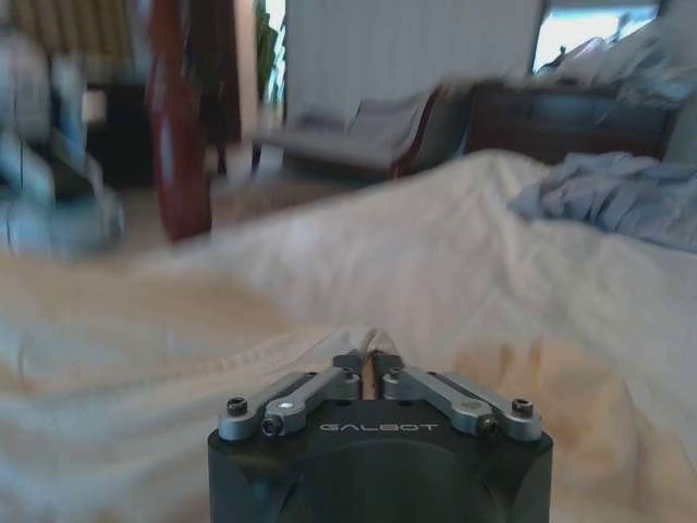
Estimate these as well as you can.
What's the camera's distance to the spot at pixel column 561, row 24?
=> 2.80 m.
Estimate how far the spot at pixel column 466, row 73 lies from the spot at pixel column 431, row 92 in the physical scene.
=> 0.74 m.
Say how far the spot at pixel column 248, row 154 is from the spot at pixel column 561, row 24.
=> 3.12 m.
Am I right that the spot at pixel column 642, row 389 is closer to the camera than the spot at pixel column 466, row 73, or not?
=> Yes.
